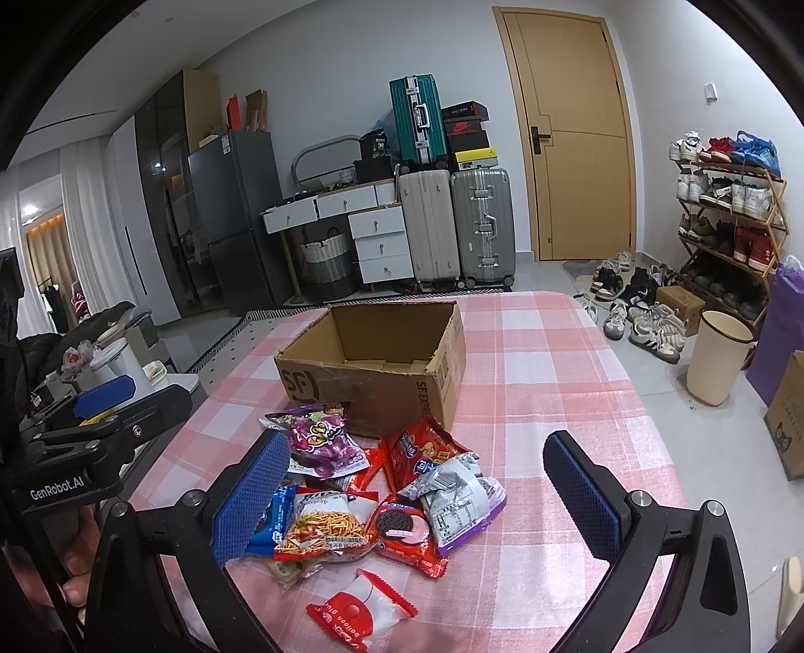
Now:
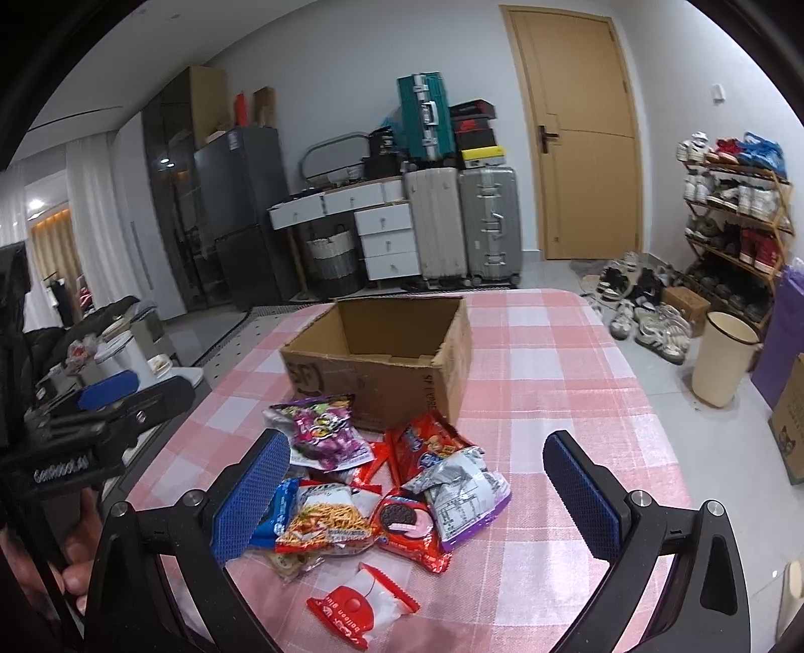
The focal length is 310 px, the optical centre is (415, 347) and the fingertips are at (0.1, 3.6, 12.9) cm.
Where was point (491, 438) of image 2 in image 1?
[486, 443]
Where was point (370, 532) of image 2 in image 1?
[367, 539]
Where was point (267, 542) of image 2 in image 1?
[266, 550]
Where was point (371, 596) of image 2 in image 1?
[370, 601]
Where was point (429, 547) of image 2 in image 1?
[426, 552]
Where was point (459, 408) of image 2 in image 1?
[453, 413]
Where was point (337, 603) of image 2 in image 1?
[336, 609]
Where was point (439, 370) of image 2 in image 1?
[433, 378]
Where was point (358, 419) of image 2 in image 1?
[353, 426]
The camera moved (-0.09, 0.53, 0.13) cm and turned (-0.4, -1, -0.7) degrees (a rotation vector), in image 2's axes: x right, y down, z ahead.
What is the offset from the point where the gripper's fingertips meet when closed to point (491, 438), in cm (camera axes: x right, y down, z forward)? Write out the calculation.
In image 1: (486, 443)
Lens distortion: small
Corrected for the turn = (486, 443) rotated by (0.4, 1, 0.7) degrees = (490, 442)
Shift in y = 442 - 438 = 4 px, too small to triangulate
Depth ≈ 33.3 cm
Right of the camera ≈ 8.6 cm
Down from the camera ≈ 10.4 cm
From the fingertips = (right, down, depth) - fingertips = (8.6, 10.4, 33.3) - (0.1, 3.6, 12.9) = (8.5, 6.8, 20.4) cm
Between the fingers? no
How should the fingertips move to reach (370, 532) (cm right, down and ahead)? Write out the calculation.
In image 1: (367, 539)
Lens distortion: too large to triangulate
Depth ≈ 20.6 cm
Right of the camera ≈ -3.5 cm
Down from the camera ≈ 14.3 cm
From the fingertips = (right, down, depth) - fingertips = (-3.5, 14.3, 20.6) - (0.1, 3.6, 12.9) = (-3.6, 10.7, 7.7) cm
Between the fingers? no
